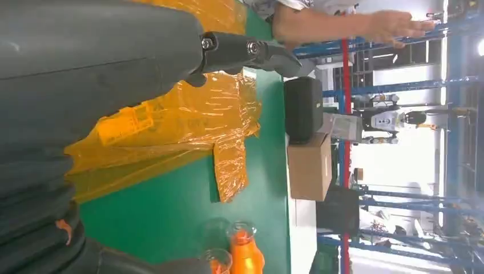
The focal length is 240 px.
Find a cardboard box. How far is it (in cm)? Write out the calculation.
Position in the image: (310, 155)
Edges: (309, 142), (310, 200)
Apparent size = sqrt((310 - 309)^2 + (200 - 142)^2) = 58 px
True size ≈ 21.0 cm
Depth = focal length * true size / apparent size = 240 * 21.0 / 58 = 86.9 cm
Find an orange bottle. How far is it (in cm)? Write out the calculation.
Position in the image: (247, 257)
Edges: (230, 248), (257, 247)
Apparent size = sqrt((257 - 230)^2 + (248 - 247)^2) = 27 px
True size ≈ 5.5 cm
Depth = focal length * true size / apparent size = 240 * 5.5 / 27 = 48.9 cm
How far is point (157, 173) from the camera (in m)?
0.33
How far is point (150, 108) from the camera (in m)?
0.32
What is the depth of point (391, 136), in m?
2.87
